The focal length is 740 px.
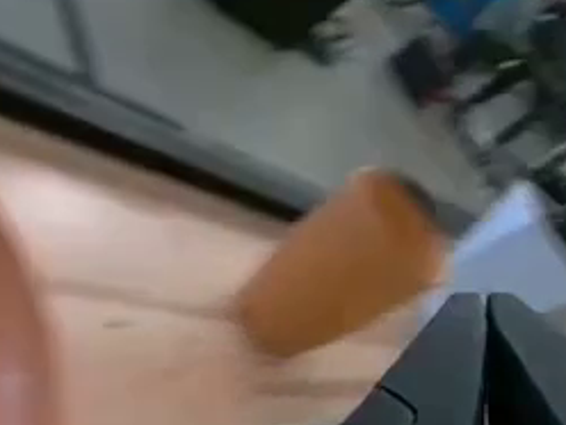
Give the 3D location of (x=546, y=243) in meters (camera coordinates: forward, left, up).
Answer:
(0.558, -0.208, -0.024)

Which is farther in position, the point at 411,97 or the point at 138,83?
the point at 411,97

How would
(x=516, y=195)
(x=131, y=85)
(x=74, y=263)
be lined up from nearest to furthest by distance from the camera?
(x=74, y=263) → (x=516, y=195) → (x=131, y=85)

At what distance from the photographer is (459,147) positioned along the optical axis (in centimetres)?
469.7

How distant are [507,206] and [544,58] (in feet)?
13.065

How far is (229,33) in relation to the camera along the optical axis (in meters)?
3.280

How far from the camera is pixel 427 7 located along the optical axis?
4.389m

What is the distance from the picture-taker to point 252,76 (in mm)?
3164

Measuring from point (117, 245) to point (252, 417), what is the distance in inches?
4.30

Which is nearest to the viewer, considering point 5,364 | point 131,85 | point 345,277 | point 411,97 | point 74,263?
point 5,364

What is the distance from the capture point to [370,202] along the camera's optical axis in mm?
400

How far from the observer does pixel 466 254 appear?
0.616m

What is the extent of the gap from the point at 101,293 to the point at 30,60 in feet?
5.999

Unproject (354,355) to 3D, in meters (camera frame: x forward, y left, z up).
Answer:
(0.512, -0.051, -0.098)

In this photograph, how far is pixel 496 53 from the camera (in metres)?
4.318

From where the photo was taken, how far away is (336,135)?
3.541m

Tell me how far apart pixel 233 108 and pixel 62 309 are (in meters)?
2.518

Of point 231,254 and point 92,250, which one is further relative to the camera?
point 231,254

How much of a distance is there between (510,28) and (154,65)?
253.3cm

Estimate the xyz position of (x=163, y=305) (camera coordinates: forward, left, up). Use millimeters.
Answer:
(387, 57, -46)

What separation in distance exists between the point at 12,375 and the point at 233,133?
2421 mm

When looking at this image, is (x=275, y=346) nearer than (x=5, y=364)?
No

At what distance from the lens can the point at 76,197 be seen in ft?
1.272
